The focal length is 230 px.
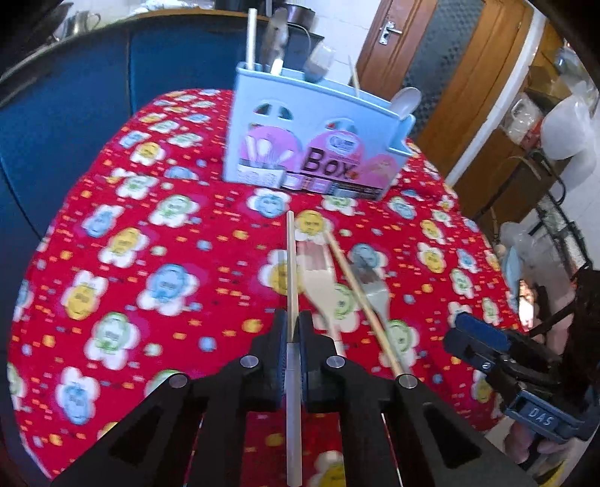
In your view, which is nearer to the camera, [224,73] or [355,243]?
[355,243]

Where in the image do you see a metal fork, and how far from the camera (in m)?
[374, 292], 0.171 m

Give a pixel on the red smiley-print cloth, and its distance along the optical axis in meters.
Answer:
(150, 240), 0.156 meters

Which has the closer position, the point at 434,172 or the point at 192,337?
the point at 192,337

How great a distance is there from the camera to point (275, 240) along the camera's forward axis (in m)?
0.185

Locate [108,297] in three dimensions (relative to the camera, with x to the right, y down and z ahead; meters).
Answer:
(-0.131, 0.029, 0.122)

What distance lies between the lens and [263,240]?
0.598ft

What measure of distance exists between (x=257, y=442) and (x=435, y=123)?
163.4 cm

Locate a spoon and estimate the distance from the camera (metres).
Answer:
(407, 99), 0.195 metres

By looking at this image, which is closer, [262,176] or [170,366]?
[170,366]

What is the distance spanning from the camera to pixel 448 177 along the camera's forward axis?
1.265 meters

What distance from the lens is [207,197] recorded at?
0.193m

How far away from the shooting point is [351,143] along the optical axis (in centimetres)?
18.8

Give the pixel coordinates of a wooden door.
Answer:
(431,56)

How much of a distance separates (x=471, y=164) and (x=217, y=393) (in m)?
1.604

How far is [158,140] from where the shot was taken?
225 millimetres

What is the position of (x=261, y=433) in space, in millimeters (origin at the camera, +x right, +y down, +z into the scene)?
(-19, 102, 104)

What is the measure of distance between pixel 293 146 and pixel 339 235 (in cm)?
9.0

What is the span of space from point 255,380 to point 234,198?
16.5 centimetres

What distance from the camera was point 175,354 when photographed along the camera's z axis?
118mm

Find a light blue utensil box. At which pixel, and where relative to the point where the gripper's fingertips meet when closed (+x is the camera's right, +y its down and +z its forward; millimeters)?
[311, 150], offset (15, -129, 60)

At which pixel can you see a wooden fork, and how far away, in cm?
(322,288), 16.9 cm

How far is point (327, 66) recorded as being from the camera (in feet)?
0.572
